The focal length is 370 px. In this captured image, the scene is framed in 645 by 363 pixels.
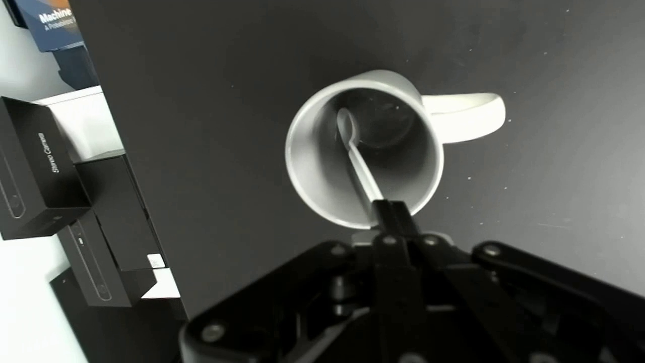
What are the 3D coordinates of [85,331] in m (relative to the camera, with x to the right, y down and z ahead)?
(-0.481, 0.299, 0.747)

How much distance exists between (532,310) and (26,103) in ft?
2.47

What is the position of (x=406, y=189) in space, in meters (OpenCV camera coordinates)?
(0.050, 0.004, 0.224)

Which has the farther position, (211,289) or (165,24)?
(211,289)

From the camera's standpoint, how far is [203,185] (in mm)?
383

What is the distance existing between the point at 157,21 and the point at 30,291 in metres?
0.62

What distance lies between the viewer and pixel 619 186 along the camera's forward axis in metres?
0.29

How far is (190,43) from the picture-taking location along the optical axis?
1.071 feet

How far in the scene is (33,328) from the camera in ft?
2.21

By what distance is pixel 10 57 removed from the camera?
665 millimetres

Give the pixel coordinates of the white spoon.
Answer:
(364, 174)

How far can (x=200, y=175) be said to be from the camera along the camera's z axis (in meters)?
0.38

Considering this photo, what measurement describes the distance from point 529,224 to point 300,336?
28.6cm

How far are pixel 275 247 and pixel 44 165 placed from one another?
42.6 cm

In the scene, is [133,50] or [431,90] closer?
[431,90]

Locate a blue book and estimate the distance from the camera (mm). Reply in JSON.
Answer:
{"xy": [53, 22], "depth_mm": 607}

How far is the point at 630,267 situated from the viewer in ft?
1.04

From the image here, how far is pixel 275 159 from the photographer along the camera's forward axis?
352 millimetres

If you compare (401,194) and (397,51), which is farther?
(397,51)
